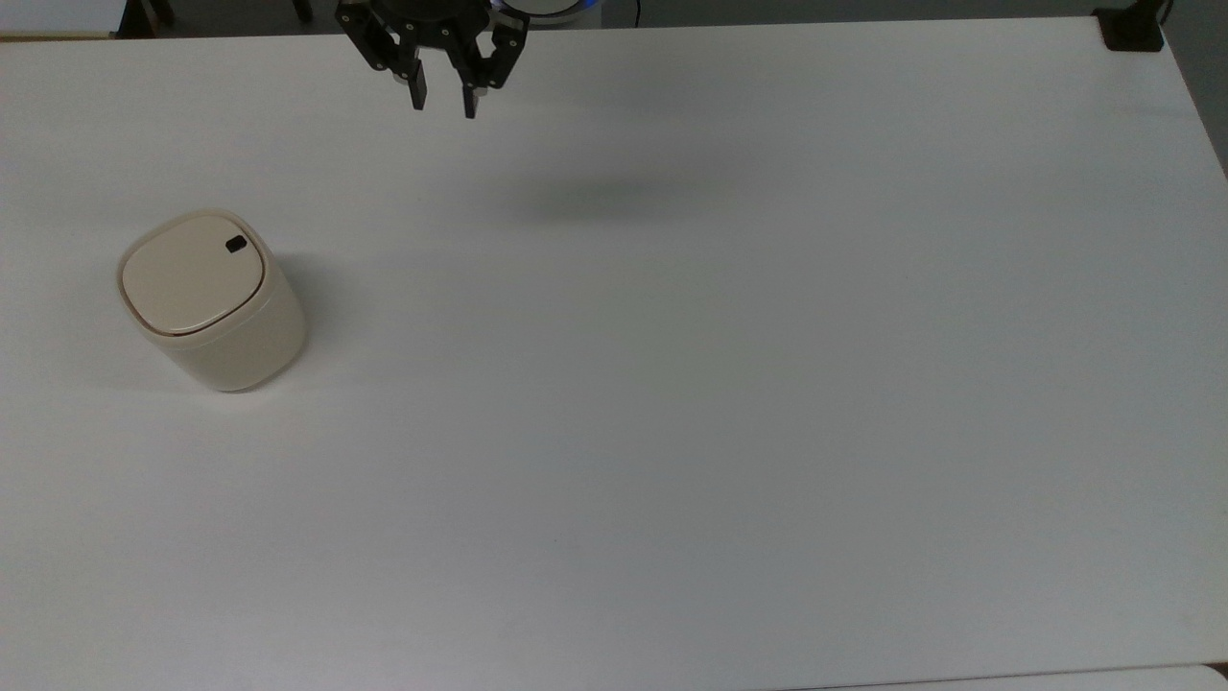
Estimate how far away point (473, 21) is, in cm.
59.9
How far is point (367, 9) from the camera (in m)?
0.61
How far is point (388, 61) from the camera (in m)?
0.65
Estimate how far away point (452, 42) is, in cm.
60.7
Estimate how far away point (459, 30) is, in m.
0.61
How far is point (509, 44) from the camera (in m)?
0.61
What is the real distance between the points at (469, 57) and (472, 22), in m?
0.04
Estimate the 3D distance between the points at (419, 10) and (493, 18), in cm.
6.2
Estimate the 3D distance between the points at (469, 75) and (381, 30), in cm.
7.4
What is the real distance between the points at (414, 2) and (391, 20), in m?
0.06
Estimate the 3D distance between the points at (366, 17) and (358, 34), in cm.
1.4
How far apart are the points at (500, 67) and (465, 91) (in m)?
0.04
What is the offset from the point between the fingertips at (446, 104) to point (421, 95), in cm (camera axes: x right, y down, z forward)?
-1.9, -0.5, -0.5
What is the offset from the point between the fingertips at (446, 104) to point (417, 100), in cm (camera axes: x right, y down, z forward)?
-2.0, 0.1, -1.4
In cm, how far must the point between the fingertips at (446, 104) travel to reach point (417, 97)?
2.7
